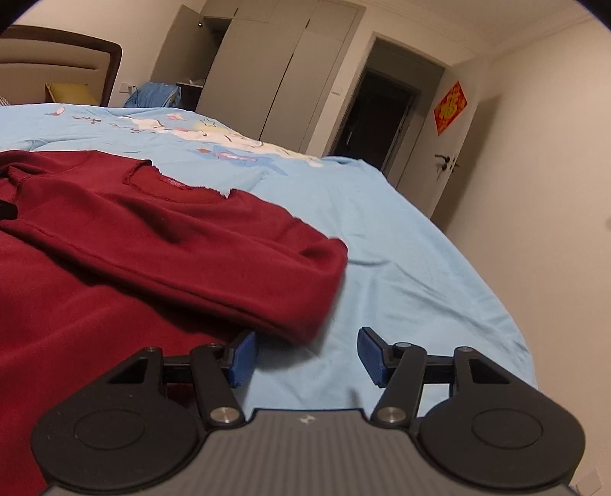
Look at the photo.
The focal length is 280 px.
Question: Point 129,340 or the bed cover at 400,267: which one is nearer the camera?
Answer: point 129,340

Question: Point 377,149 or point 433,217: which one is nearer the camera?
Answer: point 433,217

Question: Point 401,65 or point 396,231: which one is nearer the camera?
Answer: point 396,231

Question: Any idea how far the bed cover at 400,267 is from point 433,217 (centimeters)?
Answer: 258

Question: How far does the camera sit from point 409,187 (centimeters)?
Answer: 244

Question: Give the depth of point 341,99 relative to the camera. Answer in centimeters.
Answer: 244

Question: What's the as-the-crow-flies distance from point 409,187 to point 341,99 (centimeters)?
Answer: 110

